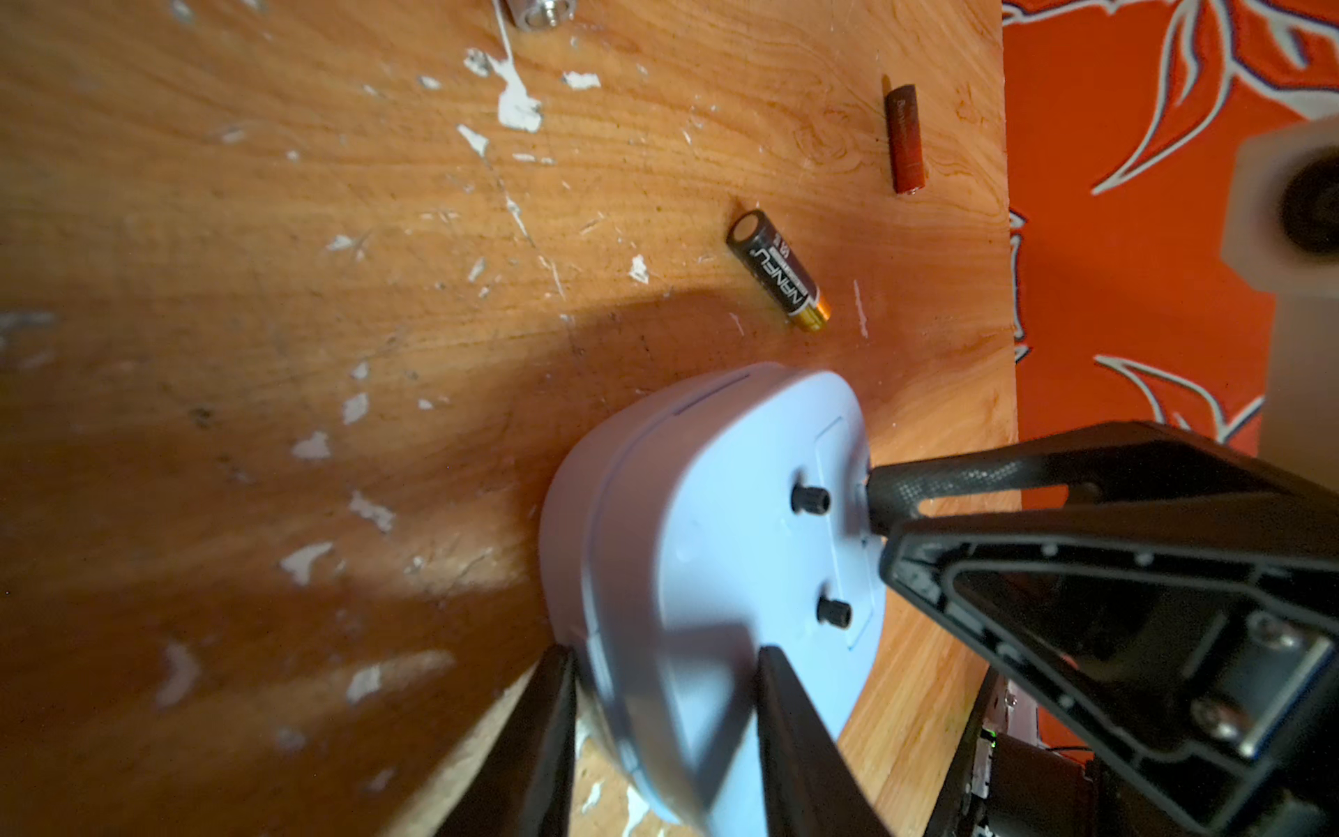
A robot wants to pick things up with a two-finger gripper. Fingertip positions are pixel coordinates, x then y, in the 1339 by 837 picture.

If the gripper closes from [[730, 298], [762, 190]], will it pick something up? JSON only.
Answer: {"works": true}

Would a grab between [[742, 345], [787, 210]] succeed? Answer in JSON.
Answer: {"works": true}

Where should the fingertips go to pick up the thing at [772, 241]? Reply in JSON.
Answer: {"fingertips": [[749, 326], [795, 241]]}

